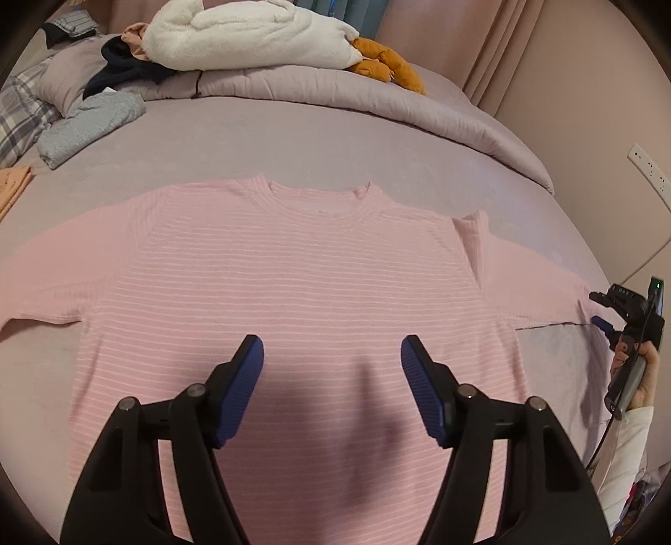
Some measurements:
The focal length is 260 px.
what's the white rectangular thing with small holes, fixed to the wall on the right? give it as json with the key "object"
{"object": "power socket"}
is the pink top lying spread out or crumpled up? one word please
spread
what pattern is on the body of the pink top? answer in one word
stripes
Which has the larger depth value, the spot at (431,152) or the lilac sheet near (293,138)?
The spot at (431,152)
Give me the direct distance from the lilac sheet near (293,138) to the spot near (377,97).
0.245 meters
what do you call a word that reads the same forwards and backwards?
a palindrome
